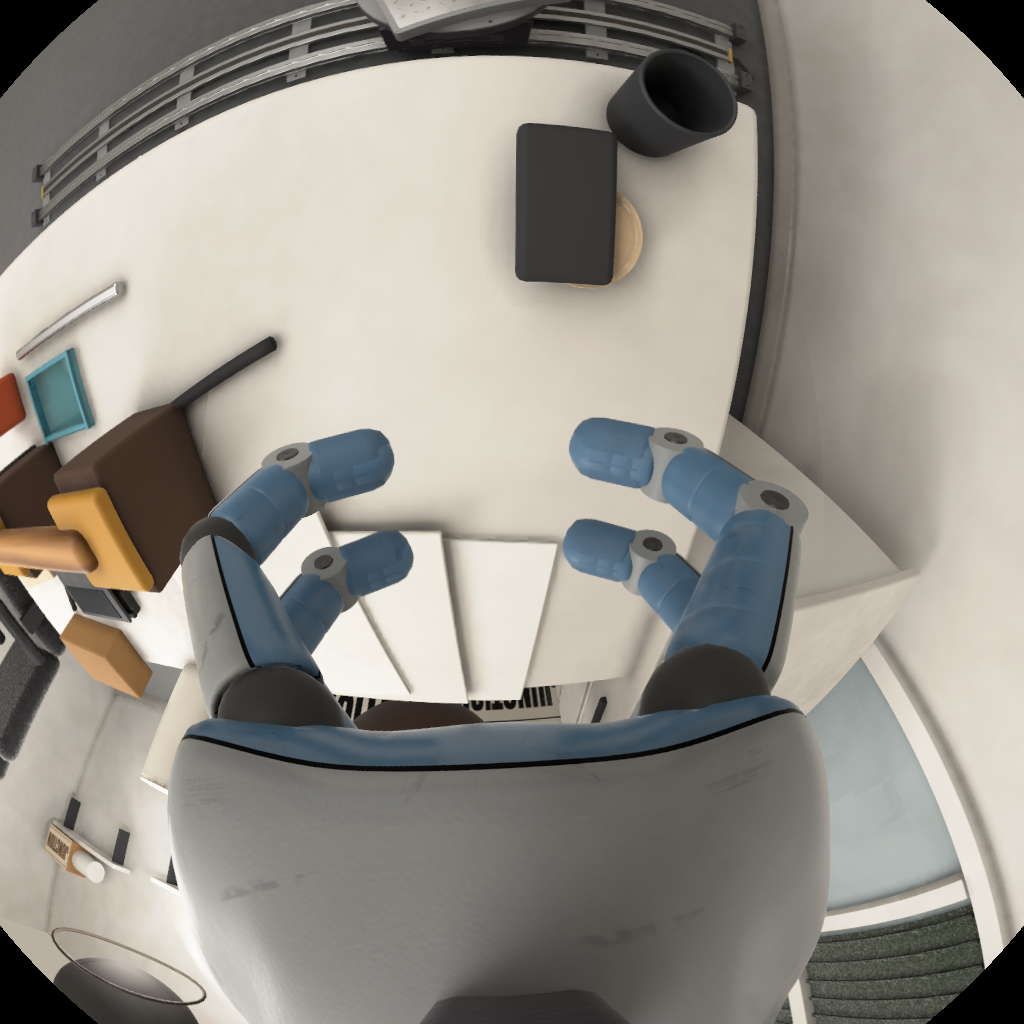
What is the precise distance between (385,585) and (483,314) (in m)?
0.298

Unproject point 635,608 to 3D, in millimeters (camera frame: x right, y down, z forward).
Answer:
(194, 152, 592)

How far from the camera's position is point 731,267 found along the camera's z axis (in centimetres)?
31.2

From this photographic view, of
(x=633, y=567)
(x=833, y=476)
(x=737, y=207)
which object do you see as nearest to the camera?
(x=633, y=567)

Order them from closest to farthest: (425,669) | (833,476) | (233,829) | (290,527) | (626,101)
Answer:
(233,829) → (290,527) → (626,101) → (425,669) → (833,476)

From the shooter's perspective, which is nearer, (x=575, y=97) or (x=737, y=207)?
(x=575, y=97)

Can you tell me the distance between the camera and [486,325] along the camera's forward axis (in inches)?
13.55

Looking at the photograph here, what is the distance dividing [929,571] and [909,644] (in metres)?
0.179

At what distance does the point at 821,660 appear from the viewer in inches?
22.58

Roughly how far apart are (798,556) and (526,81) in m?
0.418

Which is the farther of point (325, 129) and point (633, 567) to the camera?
point (325, 129)

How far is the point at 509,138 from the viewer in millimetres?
239

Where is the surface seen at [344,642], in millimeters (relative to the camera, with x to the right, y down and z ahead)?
(-258, 201, 552)

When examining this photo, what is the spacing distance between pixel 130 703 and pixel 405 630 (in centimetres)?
411.2

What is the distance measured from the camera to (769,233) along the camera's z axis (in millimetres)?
846

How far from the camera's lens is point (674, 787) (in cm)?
2.7

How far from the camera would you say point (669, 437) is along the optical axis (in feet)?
0.326

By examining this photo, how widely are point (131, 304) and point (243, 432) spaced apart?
0.231 meters

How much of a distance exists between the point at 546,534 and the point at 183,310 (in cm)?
51.1

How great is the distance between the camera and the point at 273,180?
231 millimetres

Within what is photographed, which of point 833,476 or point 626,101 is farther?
point 833,476

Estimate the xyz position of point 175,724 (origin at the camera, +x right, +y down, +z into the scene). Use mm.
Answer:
(-680, 430, 513)

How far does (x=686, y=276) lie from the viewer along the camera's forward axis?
1.052 feet
